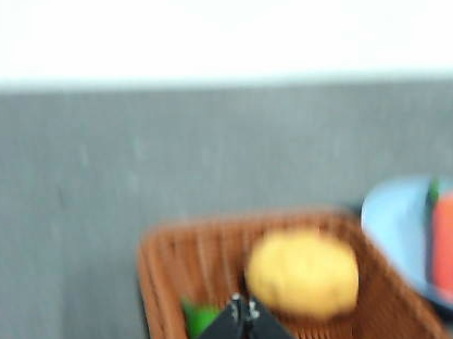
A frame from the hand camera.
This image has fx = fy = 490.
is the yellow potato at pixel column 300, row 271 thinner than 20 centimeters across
yep
